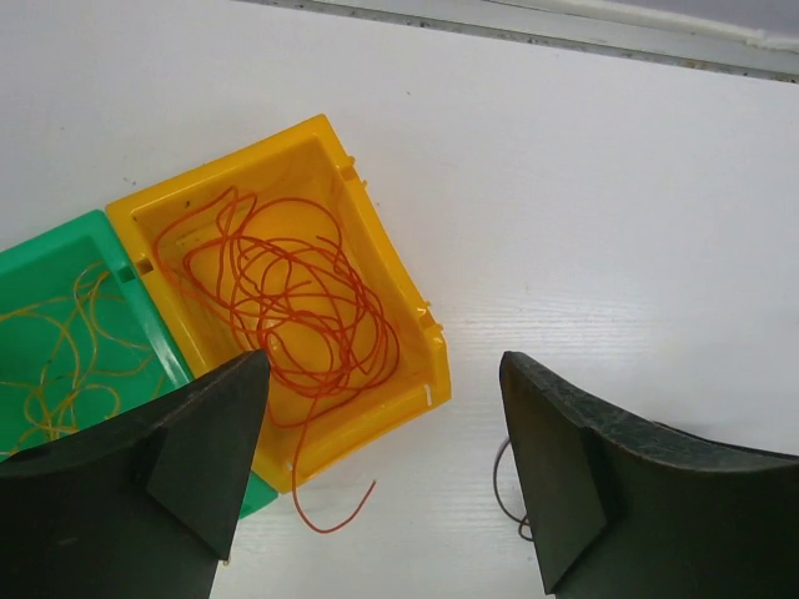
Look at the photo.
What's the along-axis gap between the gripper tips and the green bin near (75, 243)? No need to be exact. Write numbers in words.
Nine centimetres.
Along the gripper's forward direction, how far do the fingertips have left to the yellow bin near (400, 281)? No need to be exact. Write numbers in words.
Nine centimetres.
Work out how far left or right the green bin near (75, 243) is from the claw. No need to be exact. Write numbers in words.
Fifteen centimetres to the left.
